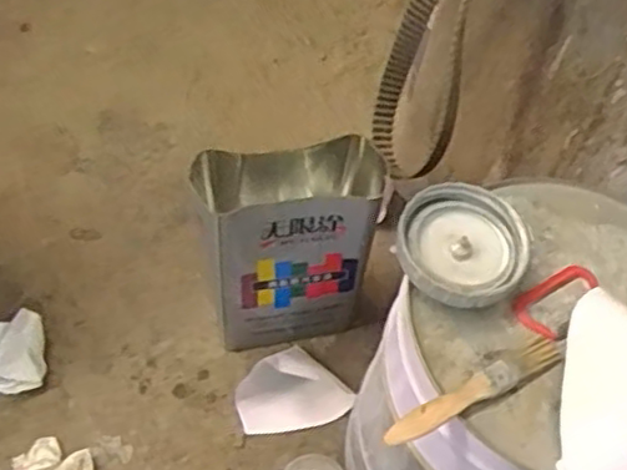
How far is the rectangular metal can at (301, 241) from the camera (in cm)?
86.7
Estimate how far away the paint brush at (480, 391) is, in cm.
54.5
